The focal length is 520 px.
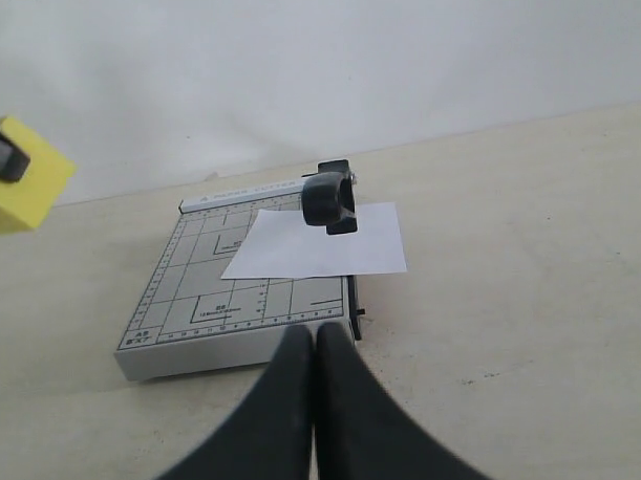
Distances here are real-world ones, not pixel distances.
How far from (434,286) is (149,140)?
44.7cm

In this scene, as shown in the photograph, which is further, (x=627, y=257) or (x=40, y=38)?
(x=40, y=38)

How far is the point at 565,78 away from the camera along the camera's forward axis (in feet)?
2.039

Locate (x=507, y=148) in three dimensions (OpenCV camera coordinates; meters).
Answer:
(0.218, -0.107, 0.605)

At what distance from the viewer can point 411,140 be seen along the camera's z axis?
67.5 centimetres

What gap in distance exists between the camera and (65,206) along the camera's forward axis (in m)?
0.746

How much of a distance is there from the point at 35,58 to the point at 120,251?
0.860ft

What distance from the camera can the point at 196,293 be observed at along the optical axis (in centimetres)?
42.7

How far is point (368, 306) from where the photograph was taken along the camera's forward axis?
1.399ft

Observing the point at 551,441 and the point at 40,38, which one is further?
the point at 40,38

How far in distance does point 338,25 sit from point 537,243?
0.333m

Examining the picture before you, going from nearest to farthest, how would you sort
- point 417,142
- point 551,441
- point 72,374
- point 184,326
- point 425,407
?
point 551,441 < point 425,407 < point 184,326 < point 72,374 < point 417,142

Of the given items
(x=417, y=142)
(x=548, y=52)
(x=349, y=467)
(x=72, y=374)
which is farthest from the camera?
(x=417, y=142)

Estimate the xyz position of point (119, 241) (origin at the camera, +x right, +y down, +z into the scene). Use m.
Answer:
(-0.241, 0.002, 0.619)

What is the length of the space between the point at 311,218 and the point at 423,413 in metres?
0.165

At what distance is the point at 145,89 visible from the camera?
25.36 inches

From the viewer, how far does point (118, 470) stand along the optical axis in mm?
348

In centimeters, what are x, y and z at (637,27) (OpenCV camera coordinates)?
(35.8, -24.0, 58.4)

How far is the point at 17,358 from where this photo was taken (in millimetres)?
471

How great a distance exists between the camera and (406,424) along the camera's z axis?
78mm

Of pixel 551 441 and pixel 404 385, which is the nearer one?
pixel 551 441

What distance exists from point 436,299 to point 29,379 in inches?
13.67

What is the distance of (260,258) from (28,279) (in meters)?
0.313
